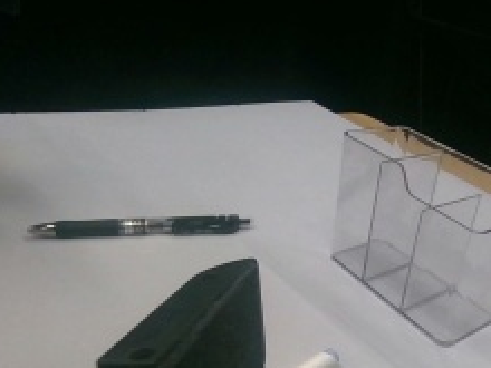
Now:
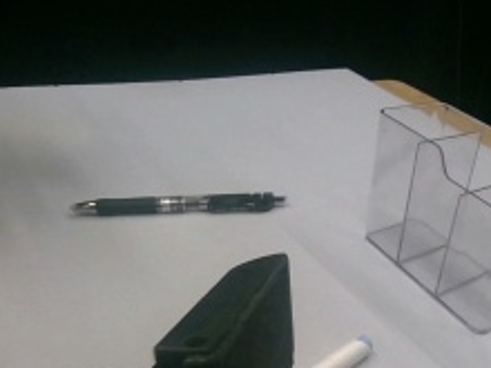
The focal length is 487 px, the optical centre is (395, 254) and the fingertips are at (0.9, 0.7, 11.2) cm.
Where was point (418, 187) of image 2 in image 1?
[382, 205]
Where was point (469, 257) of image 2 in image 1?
[433, 274]
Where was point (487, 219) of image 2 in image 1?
[449, 234]
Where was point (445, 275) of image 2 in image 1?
[409, 291]
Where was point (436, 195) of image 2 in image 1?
[399, 212]
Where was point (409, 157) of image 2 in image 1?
[373, 176]
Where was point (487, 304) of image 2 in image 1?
[451, 318]
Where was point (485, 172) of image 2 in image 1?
[446, 190]
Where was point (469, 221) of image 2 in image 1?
[431, 238]
